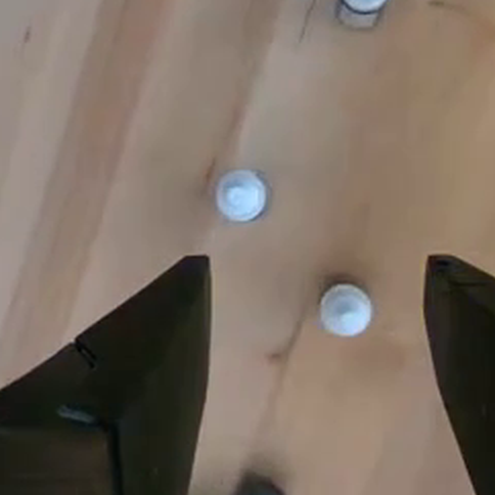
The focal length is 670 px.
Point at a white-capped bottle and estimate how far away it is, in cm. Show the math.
Pixel: (344, 307)
Edge pixels: (345, 283), (345, 336)
Size in the image = 336 − 283 = 53 px
Actual size ≈ 1.8 cm
Distance = focal length × actual size ÷ size in the image = 670 × 1.8 ÷ 53 = 22.8 cm
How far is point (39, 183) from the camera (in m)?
0.27
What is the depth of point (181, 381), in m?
0.08
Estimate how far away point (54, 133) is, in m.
0.28
